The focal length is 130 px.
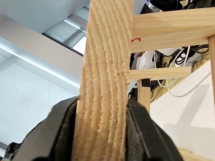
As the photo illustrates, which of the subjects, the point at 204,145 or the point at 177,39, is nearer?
the point at 177,39

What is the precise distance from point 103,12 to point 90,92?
5.4cm

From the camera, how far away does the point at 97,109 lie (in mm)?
68

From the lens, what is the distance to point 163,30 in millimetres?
115

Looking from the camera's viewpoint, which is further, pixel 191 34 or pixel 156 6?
pixel 156 6

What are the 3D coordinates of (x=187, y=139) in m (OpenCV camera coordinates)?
(0.185, 0.139, 0.299)

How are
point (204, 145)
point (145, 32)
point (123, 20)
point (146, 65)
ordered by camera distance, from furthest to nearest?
point (146, 65) > point (204, 145) > point (145, 32) > point (123, 20)

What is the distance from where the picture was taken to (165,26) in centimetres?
11.4

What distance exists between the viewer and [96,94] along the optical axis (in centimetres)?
7.1

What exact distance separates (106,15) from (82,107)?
2.43 inches

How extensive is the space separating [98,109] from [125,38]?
0.05 m

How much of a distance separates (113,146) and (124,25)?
74 mm

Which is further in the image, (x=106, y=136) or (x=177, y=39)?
(x=177, y=39)

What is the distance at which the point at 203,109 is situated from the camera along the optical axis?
12.01 inches

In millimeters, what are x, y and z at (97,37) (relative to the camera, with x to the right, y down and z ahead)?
(-6, -28, 84)

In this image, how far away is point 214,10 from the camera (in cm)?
11.9

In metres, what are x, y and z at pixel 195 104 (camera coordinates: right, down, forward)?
(0.223, 0.061, 0.337)

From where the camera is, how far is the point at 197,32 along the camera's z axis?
121 millimetres

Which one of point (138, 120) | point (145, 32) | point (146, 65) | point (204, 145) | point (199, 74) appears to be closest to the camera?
point (138, 120)

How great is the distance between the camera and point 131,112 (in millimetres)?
67

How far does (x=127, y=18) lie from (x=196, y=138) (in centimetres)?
31.1

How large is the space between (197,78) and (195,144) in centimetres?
19.2

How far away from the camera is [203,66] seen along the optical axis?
389 millimetres
